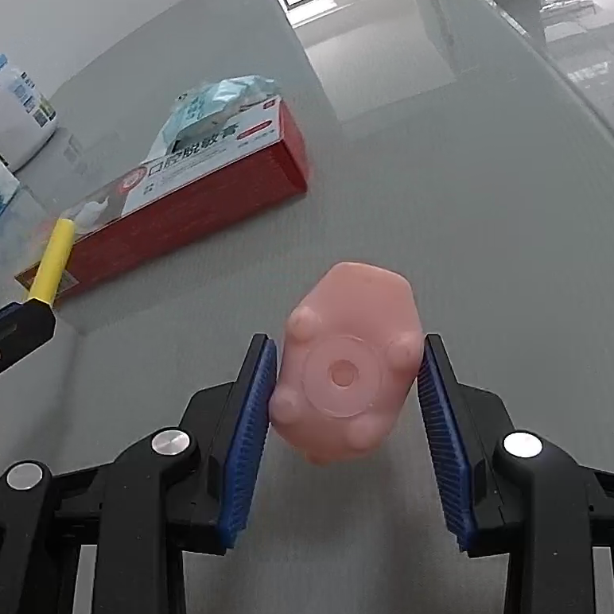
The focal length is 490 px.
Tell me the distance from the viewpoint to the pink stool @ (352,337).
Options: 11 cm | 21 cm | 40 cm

11 cm

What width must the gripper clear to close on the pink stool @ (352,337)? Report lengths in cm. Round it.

3 cm

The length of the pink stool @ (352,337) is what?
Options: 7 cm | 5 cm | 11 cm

5 cm

